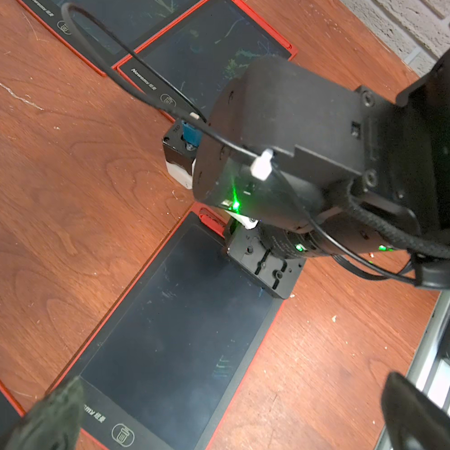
How far to go forward till I'm level with the tablet at (165, 357)? [cm] -> ~13.7 centimeters.
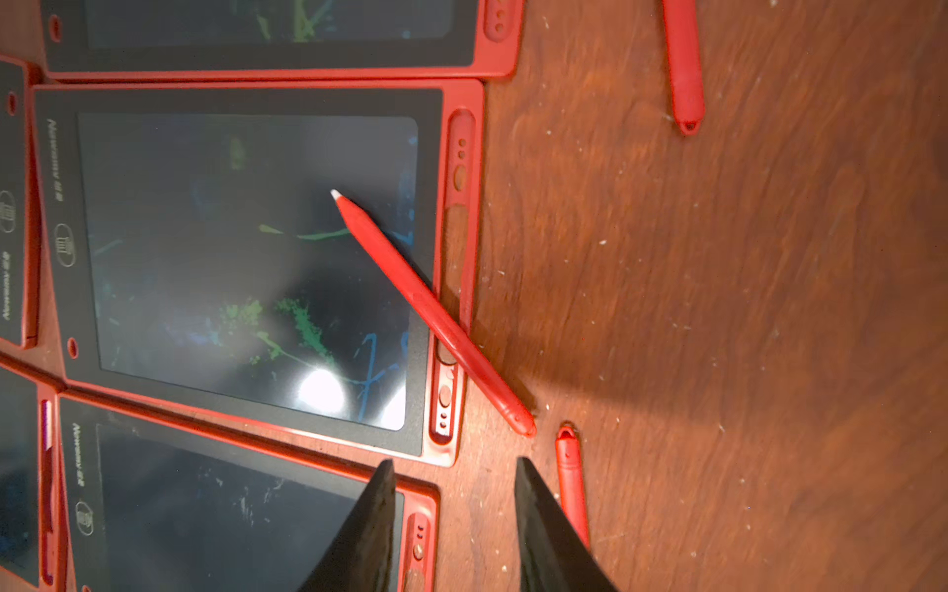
How far to go forward till I'm level with the red stylus at (360, 225)? [cm] -> ~6.6 centimeters.
